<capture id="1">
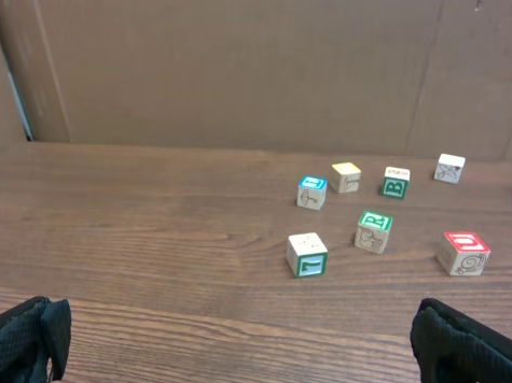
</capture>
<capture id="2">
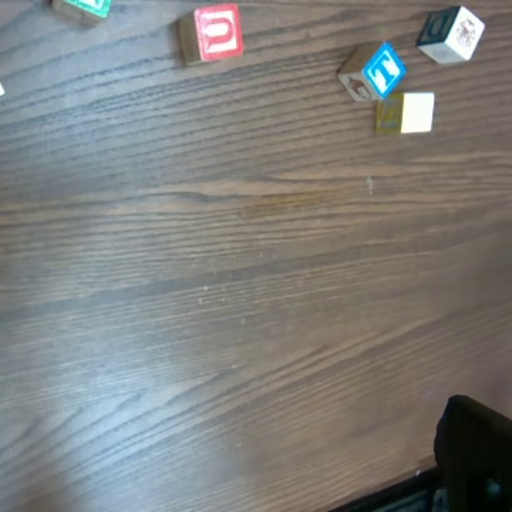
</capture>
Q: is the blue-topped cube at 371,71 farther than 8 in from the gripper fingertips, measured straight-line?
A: Yes
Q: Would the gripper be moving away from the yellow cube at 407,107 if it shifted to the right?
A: No
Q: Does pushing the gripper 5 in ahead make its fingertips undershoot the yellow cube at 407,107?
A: Yes
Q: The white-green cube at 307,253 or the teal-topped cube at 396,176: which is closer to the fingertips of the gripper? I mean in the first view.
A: white-green cube
